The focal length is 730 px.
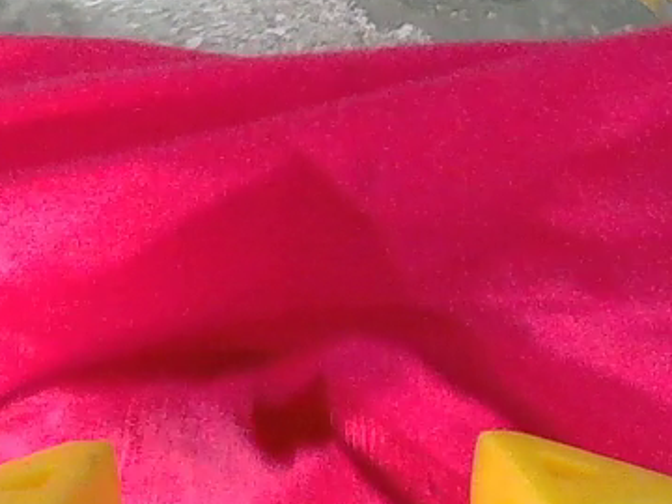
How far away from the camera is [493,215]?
136 millimetres

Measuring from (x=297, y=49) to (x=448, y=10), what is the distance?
0.033m

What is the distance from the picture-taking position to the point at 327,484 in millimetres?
146

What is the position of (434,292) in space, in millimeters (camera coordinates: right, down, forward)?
(19, 8, 146)

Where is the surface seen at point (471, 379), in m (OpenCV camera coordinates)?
(0.026, 0.025, 0.147)

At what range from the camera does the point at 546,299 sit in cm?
14.2

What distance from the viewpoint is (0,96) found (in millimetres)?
152

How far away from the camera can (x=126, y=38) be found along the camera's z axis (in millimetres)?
162

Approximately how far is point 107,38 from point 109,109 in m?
0.025

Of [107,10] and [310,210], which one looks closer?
[310,210]

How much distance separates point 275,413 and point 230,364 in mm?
13

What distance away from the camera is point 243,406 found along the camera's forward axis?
15.0 cm

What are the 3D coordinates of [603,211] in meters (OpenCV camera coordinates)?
(0.048, -0.007, 0.134)

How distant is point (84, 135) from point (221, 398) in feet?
0.203

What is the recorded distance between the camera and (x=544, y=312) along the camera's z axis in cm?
14.3

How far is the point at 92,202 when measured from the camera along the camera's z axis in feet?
0.451

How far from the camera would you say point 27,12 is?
165mm

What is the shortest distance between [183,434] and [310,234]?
0.048 m

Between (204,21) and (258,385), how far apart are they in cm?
8.0
